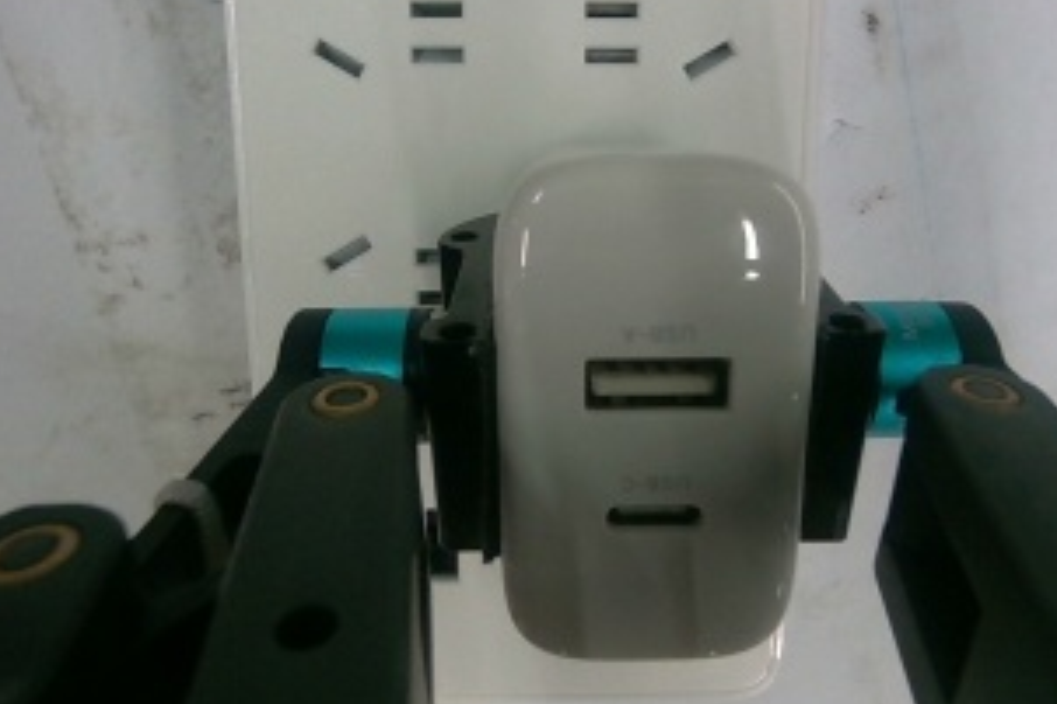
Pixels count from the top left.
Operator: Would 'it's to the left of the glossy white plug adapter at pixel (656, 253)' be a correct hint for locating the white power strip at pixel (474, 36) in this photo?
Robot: yes
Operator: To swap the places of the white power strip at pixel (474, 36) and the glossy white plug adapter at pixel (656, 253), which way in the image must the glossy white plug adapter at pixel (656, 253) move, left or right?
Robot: left
